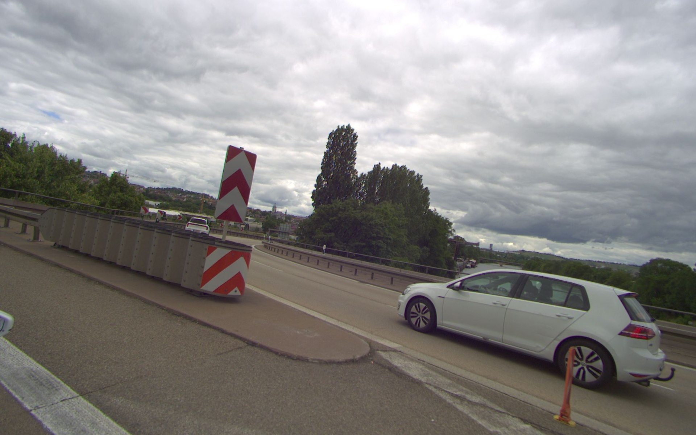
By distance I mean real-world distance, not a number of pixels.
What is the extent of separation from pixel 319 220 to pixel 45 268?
3324 cm

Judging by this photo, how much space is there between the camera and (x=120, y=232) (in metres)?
7.05

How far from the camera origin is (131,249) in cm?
678

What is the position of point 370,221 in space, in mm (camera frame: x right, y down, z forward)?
(2291, -611, 39517)

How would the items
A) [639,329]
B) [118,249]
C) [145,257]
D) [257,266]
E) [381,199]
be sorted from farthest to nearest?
[381,199], [257,266], [118,249], [145,257], [639,329]

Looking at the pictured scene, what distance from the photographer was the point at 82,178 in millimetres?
27058

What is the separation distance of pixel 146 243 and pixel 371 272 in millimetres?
11657

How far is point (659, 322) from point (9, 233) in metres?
14.4

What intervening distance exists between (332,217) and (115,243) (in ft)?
110

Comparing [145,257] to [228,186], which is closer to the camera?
[228,186]

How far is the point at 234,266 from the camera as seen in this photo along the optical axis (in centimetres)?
561

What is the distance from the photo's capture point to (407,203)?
69.8 meters

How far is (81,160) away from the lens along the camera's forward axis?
26909mm

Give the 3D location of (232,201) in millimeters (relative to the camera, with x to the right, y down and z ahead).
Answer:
(-1975, -423, 6027)

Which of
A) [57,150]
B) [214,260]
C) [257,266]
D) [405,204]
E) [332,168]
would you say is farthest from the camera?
[405,204]

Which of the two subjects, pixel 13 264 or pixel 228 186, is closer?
pixel 228 186

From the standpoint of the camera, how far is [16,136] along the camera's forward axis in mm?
23733

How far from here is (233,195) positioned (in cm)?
602

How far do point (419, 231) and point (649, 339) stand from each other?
238 ft

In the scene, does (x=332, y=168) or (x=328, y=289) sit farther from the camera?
(x=332, y=168)

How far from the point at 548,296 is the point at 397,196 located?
213 feet

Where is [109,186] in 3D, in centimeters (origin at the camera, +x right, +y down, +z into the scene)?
(-2489, -408, 3703)

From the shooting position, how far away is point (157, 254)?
6299mm
